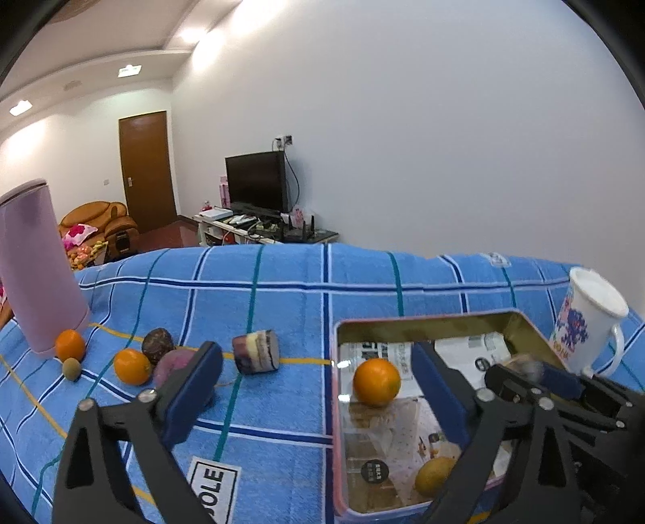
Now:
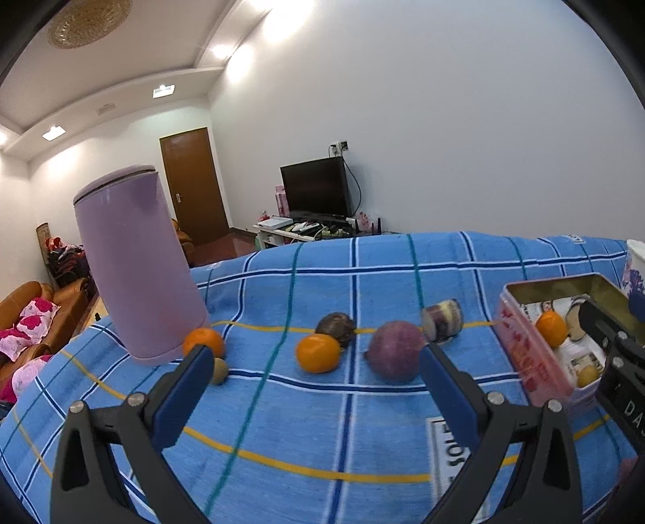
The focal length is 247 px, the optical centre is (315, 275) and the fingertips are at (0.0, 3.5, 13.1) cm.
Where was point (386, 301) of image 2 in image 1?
[216, 320]
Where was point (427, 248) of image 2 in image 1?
[274, 264]
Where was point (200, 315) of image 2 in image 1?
[80, 315]
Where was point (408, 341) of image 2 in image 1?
[173, 374]
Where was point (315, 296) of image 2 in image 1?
[158, 308]
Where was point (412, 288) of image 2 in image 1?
[244, 309]
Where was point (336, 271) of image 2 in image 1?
[179, 283]
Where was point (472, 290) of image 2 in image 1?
[316, 318]
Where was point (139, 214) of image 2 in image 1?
[28, 227]
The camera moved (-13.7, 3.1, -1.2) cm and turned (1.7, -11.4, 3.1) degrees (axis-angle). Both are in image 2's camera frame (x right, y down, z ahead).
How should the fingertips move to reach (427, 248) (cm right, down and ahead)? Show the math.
In image 1: (274, 264)
Lens distortion: too large to triangulate
Estimated depth ≈ 29.7 cm
Right of the camera ≈ 14.6 cm
Down from the camera ≈ -3.5 cm
Offset = (right, down, depth) − fingertips = (14.6, -3.5, 29.7) − (0.0, 3.5, 13.1) = (14.6, -7.0, 16.6) cm
Between the fingers? no
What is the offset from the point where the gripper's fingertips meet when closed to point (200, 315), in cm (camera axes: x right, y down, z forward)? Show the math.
In image 1: (80, 315)
Lens distortion: too large to triangulate
Estimated depth ≈ 30.1 cm
Right of the camera ≈ -15.4 cm
Down from the camera ≈ 5.2 cm
Offset = (right, down, depth) − fingertips = (-15.4, 5.2, 30.1) − (0.0, 3.5, 13.1) = (-15.4, 1.7, 17.0) cm
Between the fingers? no
